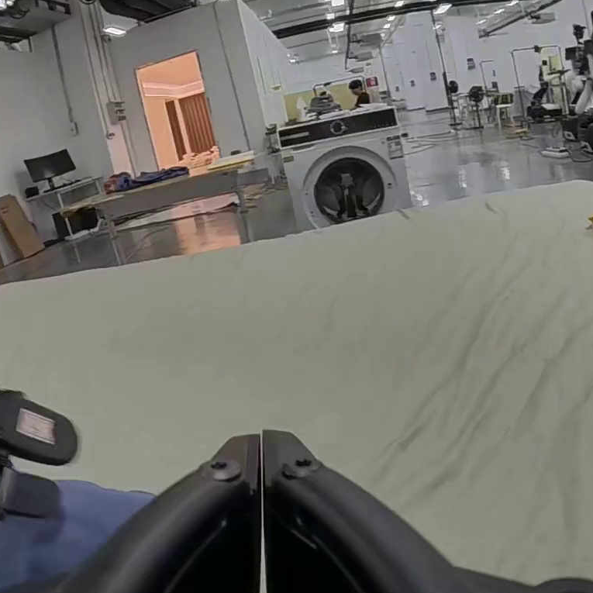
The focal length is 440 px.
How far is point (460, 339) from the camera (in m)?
0.520
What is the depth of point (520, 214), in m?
0.906
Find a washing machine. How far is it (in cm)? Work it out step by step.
Position in the image: (343, 160)
Edge pixels: (286, 180), (403, 152)
Size in pixels = sqrt((403 - 286)^2 + (180 - 152)^2) = 120 px
Actual size: about 59.3 cm
Depth = focal length * actual size / size in pixels = 440 * 59.3 / 120 = 217.4 cm
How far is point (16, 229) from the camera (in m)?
5.207
